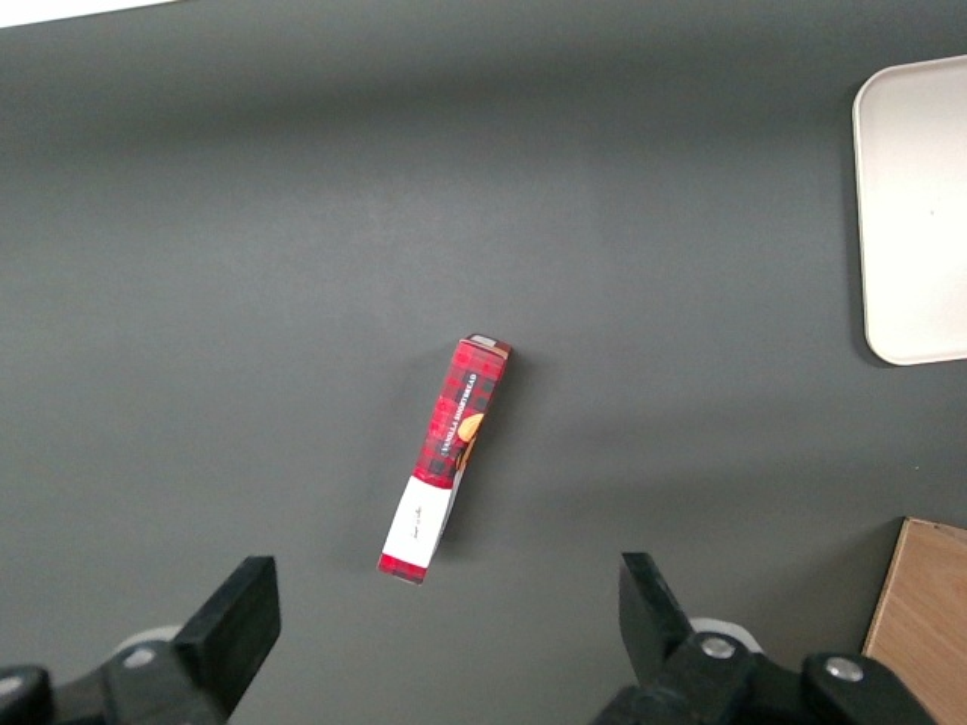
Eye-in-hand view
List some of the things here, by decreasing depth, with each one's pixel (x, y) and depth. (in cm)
- white plastic tray: [910, 121], 51.9 cm
- red plaid box: [478, 364], 48.1 cm

